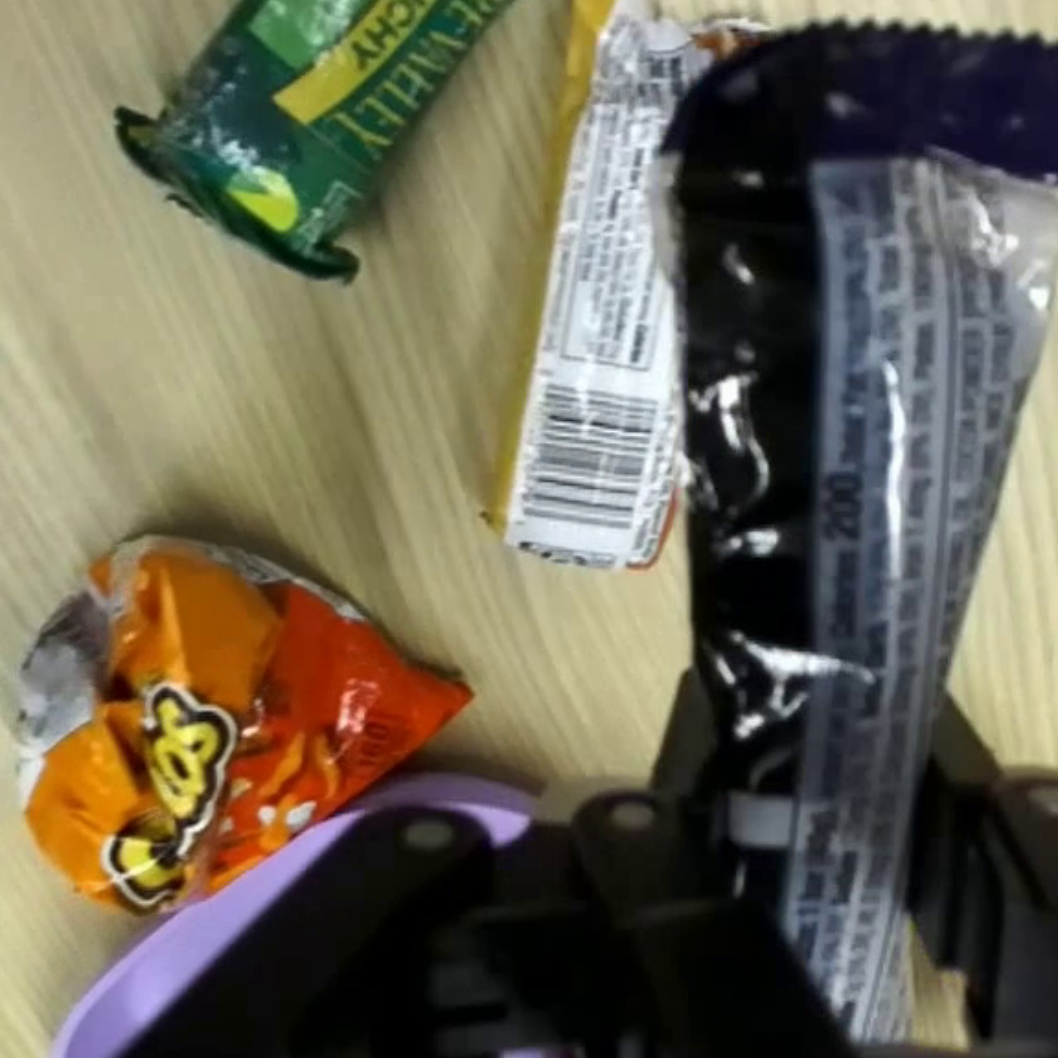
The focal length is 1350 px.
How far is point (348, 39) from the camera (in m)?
0.25
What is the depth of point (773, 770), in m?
0.13
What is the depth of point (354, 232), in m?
0.29
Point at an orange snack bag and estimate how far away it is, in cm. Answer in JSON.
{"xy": [225, 705], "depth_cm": 28.4}
